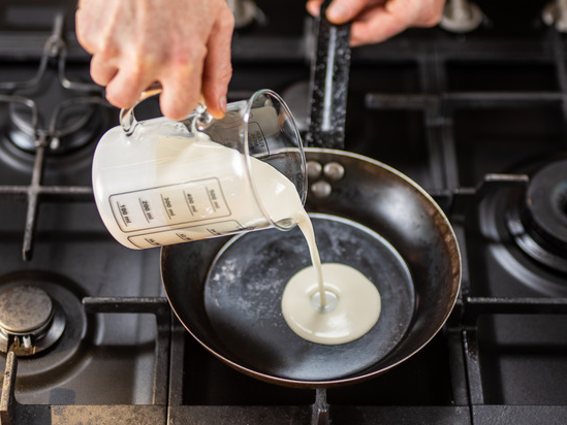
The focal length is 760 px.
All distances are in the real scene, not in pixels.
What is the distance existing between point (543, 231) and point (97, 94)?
0.57 meters

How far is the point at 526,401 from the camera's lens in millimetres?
767

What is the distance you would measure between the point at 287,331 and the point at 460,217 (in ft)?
0.79

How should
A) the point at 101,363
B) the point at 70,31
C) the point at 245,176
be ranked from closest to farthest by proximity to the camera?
the point at 245,176, the point at 101,363, the point at 70,31

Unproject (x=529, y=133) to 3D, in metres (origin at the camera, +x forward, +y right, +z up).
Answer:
(0.98, 0.32, 0.10)

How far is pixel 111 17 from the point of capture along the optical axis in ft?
2.12

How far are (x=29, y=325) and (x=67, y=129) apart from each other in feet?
0.87

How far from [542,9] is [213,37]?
0.59 meters

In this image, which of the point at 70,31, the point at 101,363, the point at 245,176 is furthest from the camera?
the point at 70,31

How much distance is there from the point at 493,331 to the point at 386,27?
1.31ft

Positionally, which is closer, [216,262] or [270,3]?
[216,262]

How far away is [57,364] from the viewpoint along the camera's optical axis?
782mm

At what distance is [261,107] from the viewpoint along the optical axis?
71cm

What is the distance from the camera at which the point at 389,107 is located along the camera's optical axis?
3.10 feet

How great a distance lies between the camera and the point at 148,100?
0.75 m

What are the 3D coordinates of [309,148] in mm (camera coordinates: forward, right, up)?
(848, 29, 72)

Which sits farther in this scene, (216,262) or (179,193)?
(216,262)

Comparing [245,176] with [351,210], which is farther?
[351,210]

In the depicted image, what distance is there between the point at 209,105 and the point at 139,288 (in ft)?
0.81

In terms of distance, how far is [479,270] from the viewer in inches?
33.6

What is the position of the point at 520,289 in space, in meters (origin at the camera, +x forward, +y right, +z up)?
(0.84, 0.27, -0.09)

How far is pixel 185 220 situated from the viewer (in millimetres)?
675

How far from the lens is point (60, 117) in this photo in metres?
0.93
